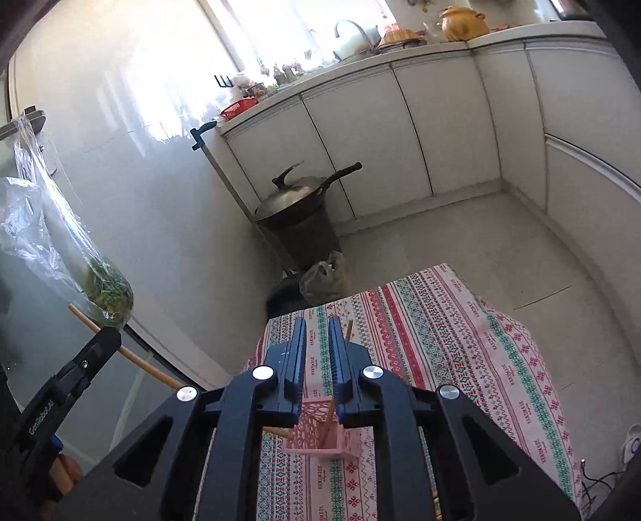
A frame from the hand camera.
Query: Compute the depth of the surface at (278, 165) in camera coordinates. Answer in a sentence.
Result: The z-distance from the camera to the surface at (278, 165) is 105.0 centimetres.
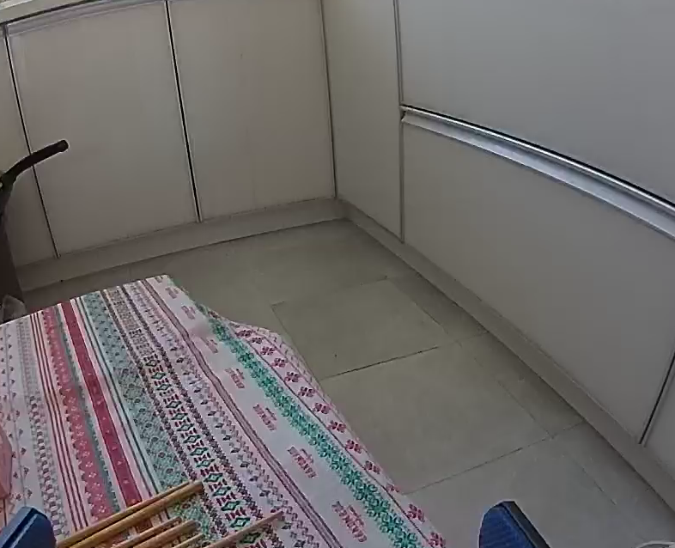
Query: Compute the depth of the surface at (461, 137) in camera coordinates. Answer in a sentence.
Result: The z-distance from the camera to the surface at (461, 137) is 92.1 centimetres.
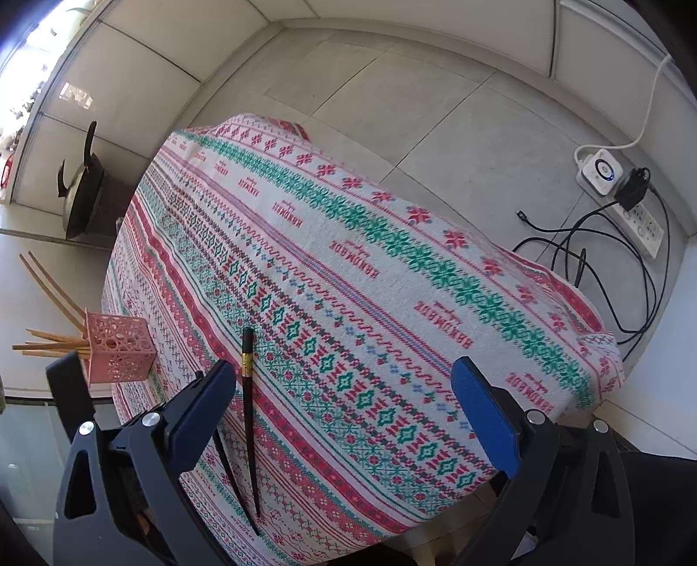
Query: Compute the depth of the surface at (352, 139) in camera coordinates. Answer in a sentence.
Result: The z-distance from the camera to the surface at (352, 139) is 51.0 centimetres.
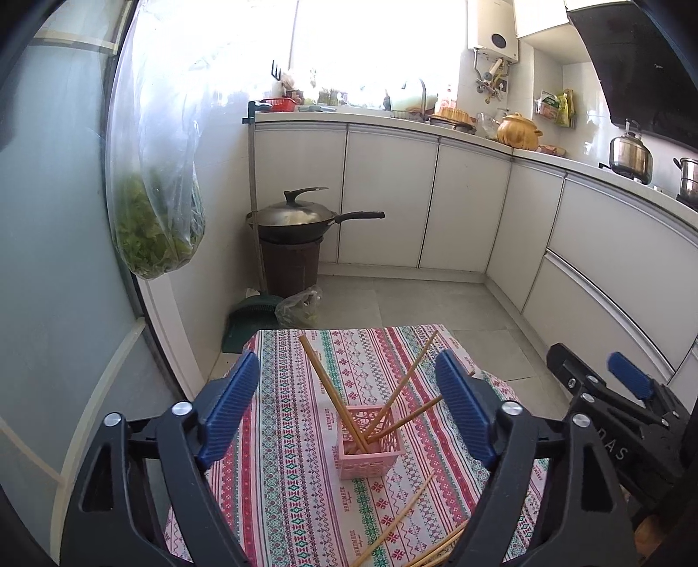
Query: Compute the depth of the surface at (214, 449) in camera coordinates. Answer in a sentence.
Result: The z-distance from the camera to the surface at (214, 449) is 6.5 centimetres.
